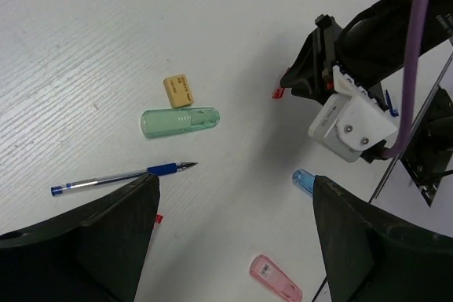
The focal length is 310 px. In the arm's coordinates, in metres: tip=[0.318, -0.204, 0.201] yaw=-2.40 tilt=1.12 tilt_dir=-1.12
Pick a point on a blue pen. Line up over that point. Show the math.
Blue pen: at (169, 168)
Spot straight below the gripper: (146, 187)
Error right in the image ≈ 0.021 m
Error up in the image ≈ 0.020 m
Image right, in the arm's axes = (cos(yaw), sin(yaw)) = (cos(-2.40), sin(-2.40)) = (-0.737, -0.675)
Image up, in the arm's axes = (-sin(yaw), cos(yaw)) = (0.675, -0.737)
Move = error right × image right + error up × image up = 0.021 × (-0.737, -0.675) + 0.020 × (0.675, -0.737) = (-0.002, -0.029) m
Goal = tip + move = (0.318, -0.204) + (-0.002, -0.029) = (0.316, -0.233) m
Length of the move = √((-0.002)² + (-0.029)²) = 0.029 m
Lined up already (within 0.02 m)? 0.029 ≥ 0.02, so no
